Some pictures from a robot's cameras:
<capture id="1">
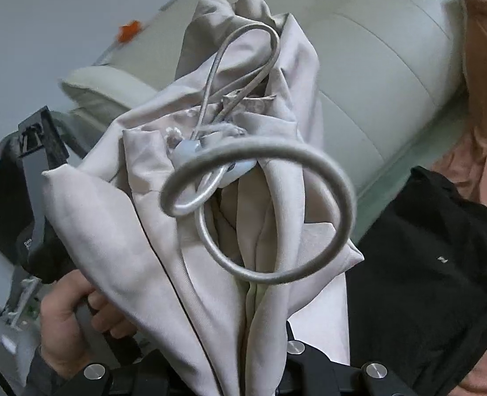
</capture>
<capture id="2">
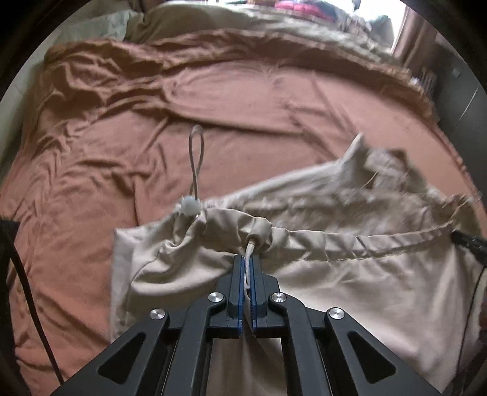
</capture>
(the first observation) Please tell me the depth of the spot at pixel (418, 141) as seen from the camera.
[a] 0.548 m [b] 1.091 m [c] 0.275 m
a

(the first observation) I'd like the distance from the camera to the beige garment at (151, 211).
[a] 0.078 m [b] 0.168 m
a

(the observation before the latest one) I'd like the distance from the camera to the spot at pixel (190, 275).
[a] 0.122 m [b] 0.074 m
b

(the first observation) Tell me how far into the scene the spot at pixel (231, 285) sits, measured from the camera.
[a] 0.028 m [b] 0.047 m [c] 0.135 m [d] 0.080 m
d

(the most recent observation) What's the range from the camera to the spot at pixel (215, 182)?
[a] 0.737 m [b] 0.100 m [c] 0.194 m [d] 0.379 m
c

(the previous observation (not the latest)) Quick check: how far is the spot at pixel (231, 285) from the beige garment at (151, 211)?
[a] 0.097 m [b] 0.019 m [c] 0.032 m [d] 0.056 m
c

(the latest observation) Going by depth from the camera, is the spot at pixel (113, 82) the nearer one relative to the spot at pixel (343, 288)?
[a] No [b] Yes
a

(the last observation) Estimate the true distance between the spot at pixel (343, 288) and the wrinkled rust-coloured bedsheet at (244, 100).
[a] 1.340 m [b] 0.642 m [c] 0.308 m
c

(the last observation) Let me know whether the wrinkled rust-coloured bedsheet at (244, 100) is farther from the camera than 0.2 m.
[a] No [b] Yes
b

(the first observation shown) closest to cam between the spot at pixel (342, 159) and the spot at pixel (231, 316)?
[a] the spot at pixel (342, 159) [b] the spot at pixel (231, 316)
b

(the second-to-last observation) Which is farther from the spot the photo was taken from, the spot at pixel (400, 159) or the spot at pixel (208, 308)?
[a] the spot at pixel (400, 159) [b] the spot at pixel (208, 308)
a

